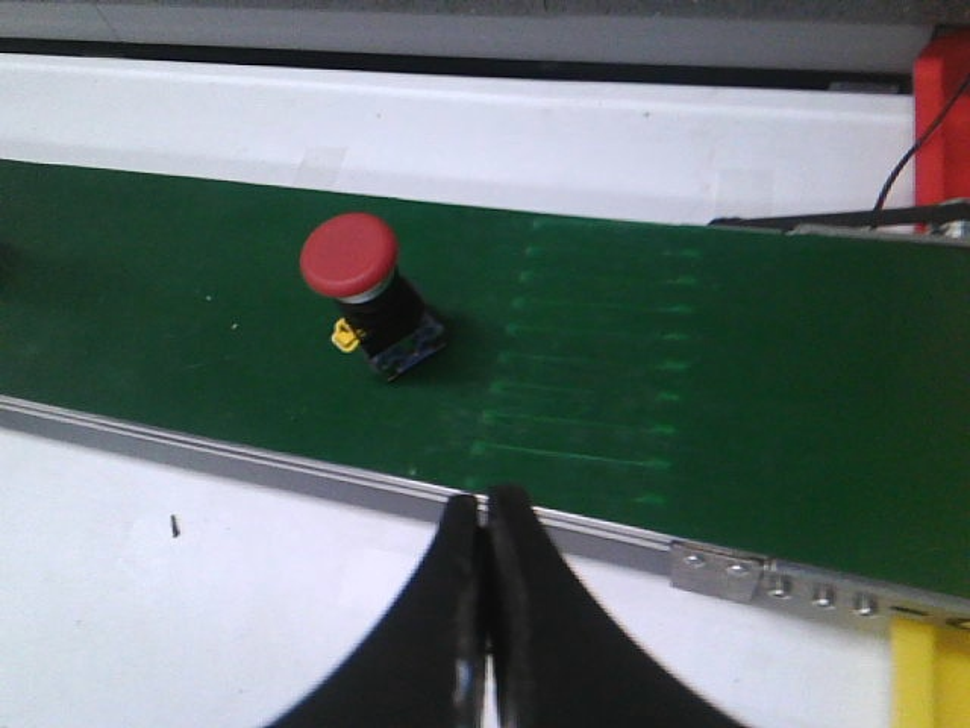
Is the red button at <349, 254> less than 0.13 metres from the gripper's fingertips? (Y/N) N.
